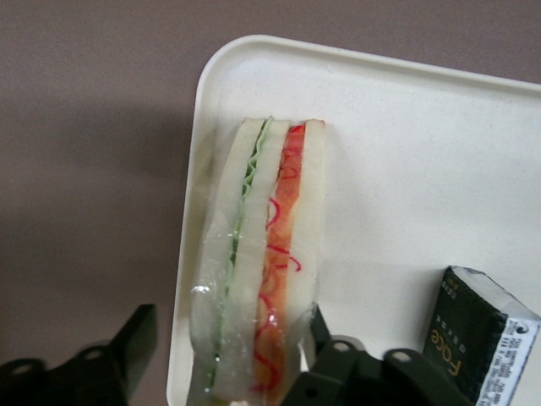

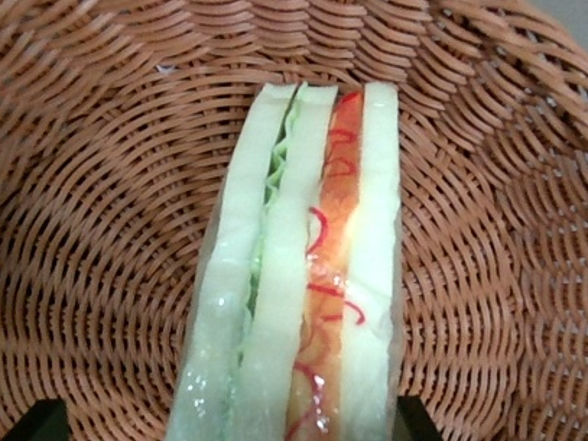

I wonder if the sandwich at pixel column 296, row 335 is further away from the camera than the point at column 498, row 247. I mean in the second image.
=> Nope
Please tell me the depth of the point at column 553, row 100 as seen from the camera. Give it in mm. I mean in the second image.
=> 173 millimetres
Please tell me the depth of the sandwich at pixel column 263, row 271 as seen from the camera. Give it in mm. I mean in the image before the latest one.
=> 125 millimetres
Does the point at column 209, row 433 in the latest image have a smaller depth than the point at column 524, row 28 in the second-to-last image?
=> Yep
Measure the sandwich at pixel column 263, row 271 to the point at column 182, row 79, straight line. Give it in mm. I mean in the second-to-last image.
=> 129 millimetres
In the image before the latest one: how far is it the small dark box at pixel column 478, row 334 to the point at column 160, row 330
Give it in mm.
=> 197 millimetres
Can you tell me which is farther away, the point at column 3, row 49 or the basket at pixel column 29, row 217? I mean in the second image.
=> The basket at pixel column 29, row 217
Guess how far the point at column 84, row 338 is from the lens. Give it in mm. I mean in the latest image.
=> 219 millimetres
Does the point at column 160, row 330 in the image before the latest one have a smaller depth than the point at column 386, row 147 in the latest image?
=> Nope
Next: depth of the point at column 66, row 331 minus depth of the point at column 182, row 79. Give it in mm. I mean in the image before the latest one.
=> 44 millimetres
